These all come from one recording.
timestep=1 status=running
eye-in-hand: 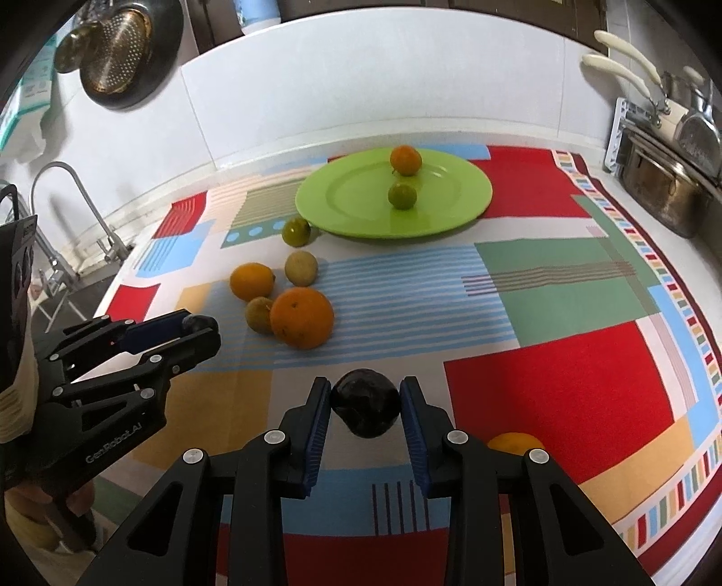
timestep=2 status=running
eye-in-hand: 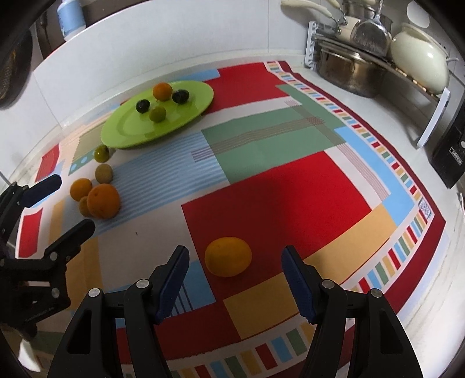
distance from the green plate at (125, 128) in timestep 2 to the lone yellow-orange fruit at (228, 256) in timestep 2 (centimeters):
29
